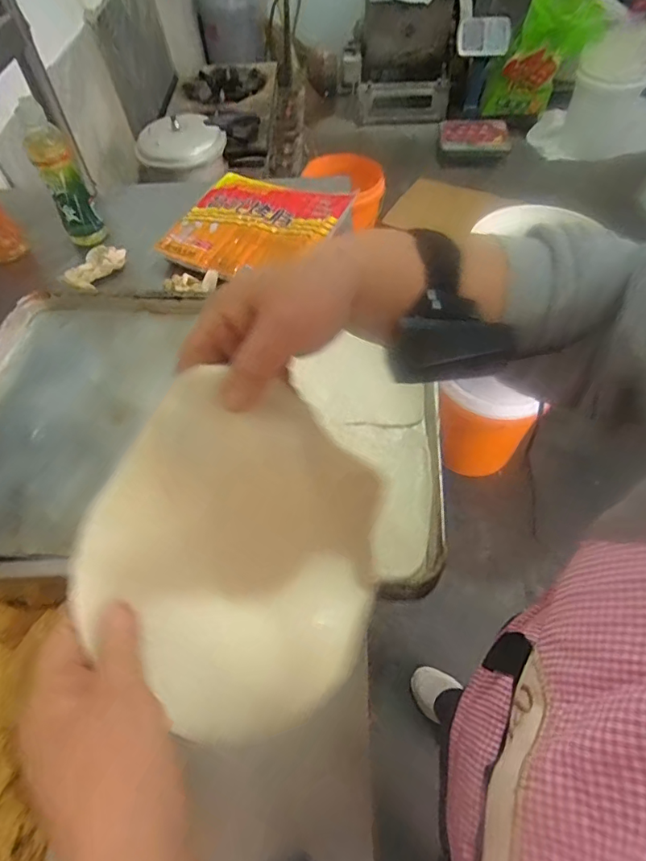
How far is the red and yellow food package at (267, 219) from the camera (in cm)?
88.7
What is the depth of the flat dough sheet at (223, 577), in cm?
28.1
